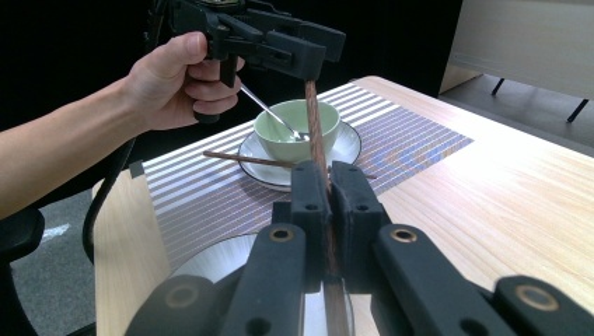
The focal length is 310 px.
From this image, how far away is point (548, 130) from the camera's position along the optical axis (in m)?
1.502

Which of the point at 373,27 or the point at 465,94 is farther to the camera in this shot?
the point at 465,94

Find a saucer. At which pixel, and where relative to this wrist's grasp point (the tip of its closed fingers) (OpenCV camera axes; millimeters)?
(346, 150), offset (66, -31, 341)

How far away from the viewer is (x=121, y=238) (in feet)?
1.287

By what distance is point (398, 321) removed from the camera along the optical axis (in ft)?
0.208

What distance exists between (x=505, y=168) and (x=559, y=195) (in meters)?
0.065

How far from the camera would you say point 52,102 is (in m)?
1.033

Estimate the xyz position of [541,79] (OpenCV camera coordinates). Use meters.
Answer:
(1.091, -0.390, 1.342)

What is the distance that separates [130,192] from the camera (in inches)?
18.35

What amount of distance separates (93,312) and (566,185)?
4.265 feet

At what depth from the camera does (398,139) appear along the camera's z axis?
0.482 metres

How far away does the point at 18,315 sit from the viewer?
41.5cm

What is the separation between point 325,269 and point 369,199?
23 mm

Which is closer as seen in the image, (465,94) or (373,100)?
(373,100)

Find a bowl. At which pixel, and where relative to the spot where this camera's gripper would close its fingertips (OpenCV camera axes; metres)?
[297,125], offset (-0.006, -0.071, 0.366)

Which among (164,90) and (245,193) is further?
(245,193)

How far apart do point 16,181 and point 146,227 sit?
157 millimetres

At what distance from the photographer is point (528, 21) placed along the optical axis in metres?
1.294

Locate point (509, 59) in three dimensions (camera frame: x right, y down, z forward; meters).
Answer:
(1.006, -0.506, 1.424)
